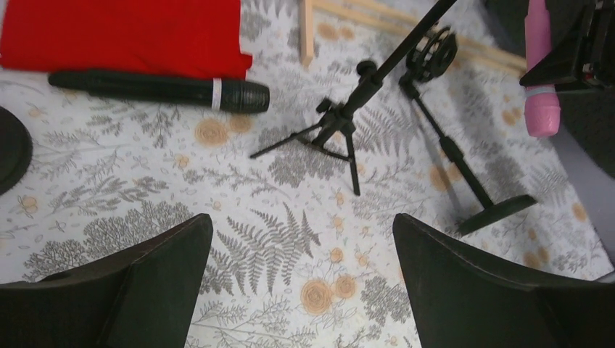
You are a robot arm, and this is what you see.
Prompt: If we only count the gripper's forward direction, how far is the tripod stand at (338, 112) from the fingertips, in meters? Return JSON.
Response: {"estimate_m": 0.202}

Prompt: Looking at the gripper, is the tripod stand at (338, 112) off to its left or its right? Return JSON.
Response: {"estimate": "right"}

